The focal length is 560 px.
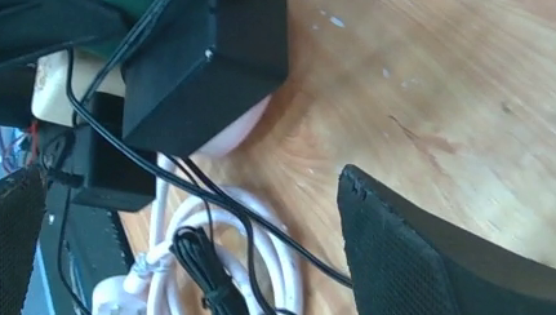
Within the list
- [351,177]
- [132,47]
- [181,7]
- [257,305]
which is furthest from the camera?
[257,305]

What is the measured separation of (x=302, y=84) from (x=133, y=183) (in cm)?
9.2

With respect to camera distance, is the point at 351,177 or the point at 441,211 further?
the point at 441,211

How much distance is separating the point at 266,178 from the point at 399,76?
0.088m

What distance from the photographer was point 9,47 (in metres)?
0.221

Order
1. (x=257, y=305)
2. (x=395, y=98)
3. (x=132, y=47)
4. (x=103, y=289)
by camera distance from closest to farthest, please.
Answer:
(x=132, y=47) < (x=395, y=98) < (x=257, y=305) < (x=103, y=289)

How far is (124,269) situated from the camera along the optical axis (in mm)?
380

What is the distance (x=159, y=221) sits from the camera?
320mm

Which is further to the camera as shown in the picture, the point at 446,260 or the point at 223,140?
the point at 223,140

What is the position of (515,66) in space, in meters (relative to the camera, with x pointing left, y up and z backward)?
(-0.078, 0.031, -0.192)

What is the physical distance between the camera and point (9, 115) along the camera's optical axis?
496 millimetres

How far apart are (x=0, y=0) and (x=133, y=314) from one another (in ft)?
0.600

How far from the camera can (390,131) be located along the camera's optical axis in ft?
0.744

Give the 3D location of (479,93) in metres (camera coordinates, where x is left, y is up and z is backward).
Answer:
(-0.069, 0.023, -0.201)

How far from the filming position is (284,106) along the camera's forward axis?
0.274 metres

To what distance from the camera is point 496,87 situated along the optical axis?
0.643 feet

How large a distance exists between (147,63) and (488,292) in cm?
14.9

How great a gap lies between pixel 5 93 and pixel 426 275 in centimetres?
48.7

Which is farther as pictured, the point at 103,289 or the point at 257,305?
the point at 103,289

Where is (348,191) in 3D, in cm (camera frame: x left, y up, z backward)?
(-1.7, -0.8, -14.0)

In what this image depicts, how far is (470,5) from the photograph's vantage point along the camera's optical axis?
205 mm

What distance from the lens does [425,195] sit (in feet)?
0.703
